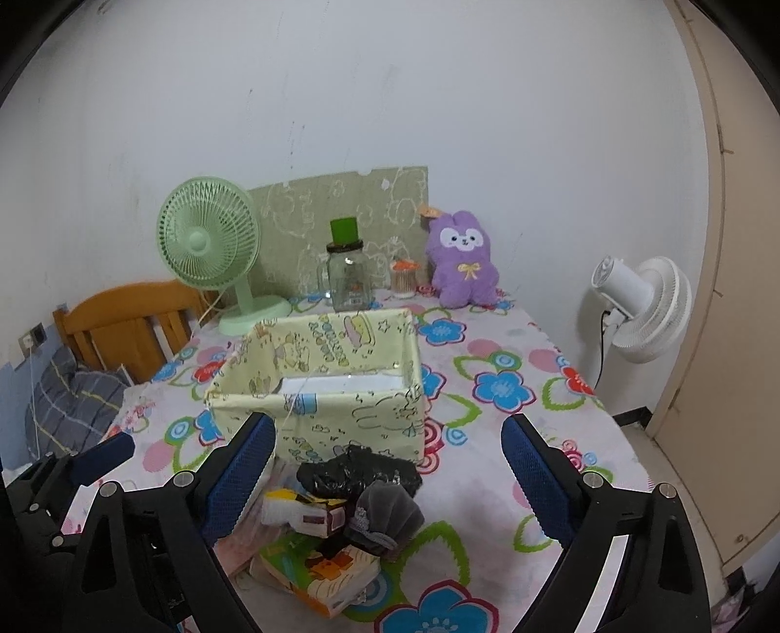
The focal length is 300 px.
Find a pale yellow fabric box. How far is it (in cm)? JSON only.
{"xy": [341, 419], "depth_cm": 23.4}
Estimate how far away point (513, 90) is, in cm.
48.0
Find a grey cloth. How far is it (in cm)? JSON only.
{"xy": [385, 514], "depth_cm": 18.4}
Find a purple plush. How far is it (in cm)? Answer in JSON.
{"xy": [463, 263], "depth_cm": 55.7}
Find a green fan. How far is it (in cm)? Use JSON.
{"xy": [210, 244], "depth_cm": 42.9}
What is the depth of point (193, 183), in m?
0.383
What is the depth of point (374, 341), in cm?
36.3
